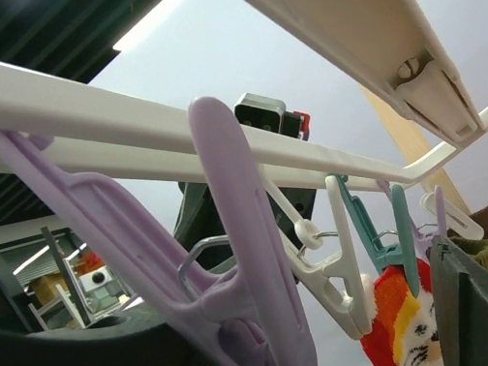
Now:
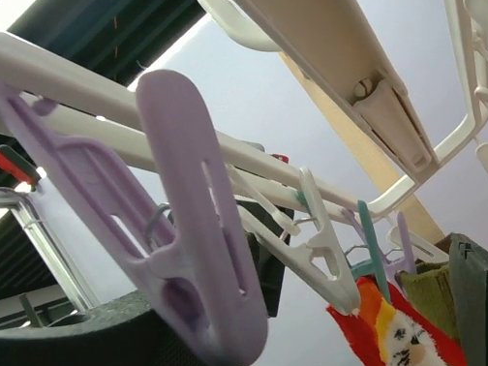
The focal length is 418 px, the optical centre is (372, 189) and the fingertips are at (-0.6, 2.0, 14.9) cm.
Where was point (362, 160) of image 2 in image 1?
[385, 117]
